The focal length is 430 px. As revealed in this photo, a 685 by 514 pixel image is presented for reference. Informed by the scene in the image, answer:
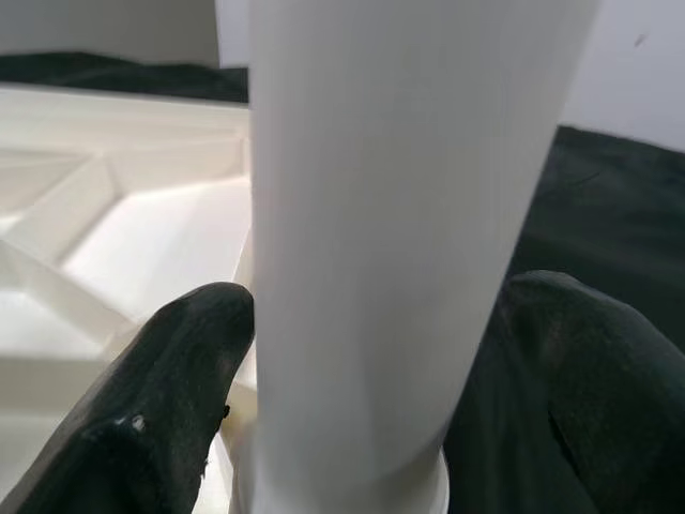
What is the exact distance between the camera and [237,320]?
0.084m

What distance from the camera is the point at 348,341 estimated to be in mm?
63

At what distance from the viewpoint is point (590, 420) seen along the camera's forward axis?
0.225ft

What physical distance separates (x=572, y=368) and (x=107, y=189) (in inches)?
11.85

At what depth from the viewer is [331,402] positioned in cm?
7.0

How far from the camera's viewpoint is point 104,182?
29.1 centimetres

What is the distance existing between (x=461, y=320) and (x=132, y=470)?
5.1 cm

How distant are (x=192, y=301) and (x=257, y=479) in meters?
0.044

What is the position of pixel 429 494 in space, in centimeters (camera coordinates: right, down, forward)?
(1.9, 5.2, 9.2)

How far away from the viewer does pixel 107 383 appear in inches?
2.40

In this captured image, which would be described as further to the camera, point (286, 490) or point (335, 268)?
point (286, 490)

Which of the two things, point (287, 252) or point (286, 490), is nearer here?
point (287, 252)

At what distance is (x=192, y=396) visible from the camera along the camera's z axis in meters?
0.067

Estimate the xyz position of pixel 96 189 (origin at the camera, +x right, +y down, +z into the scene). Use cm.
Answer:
(-16.2, -4.2, 28.5)

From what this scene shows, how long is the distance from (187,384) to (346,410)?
25mm

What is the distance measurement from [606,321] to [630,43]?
1.732ft

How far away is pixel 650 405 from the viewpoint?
61 millimetres

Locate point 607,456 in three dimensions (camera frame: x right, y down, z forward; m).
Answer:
(0.040, 0.031, 0.065)

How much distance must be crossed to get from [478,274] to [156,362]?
0.050 metres

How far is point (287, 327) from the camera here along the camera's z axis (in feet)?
0.221
